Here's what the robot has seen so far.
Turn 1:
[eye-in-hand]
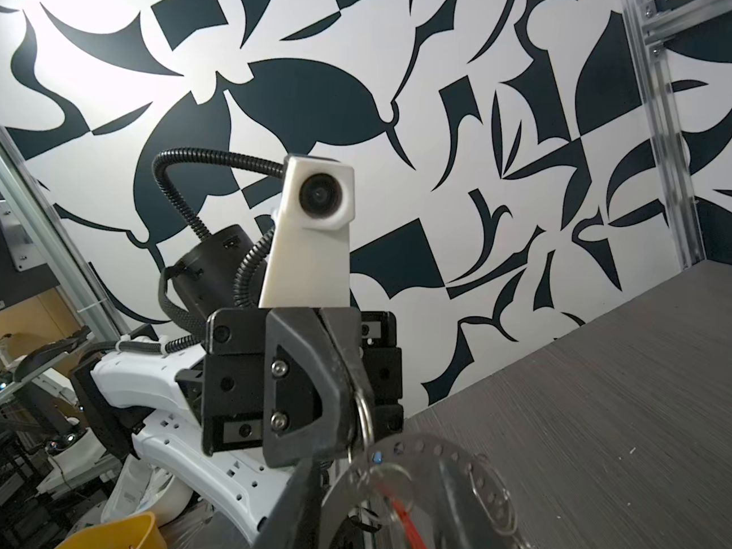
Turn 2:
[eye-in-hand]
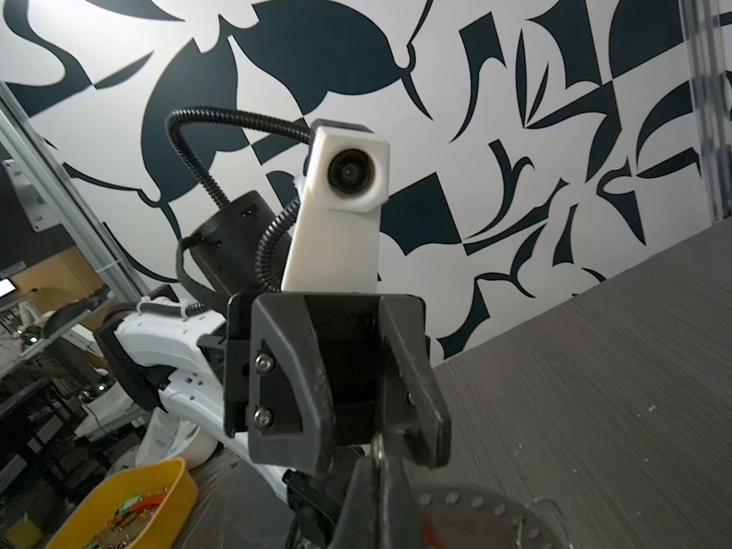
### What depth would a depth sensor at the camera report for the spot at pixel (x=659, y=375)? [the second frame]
approximately 475 millimetres

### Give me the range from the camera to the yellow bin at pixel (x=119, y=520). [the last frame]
approximately 724 millimetres

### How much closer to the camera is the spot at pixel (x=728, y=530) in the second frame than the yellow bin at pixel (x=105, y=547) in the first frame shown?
368 millimetres

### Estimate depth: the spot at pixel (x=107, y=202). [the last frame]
approximately 626 millimetres

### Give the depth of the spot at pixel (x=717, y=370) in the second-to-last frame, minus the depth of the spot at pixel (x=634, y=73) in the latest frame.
-127 millimetres

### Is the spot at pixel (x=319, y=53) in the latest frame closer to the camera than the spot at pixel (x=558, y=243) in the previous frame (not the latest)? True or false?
true

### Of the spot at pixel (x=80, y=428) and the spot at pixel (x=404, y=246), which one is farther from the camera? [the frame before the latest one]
the spot at pixel (x=80, y=428)

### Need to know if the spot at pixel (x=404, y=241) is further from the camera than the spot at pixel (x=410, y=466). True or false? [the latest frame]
true

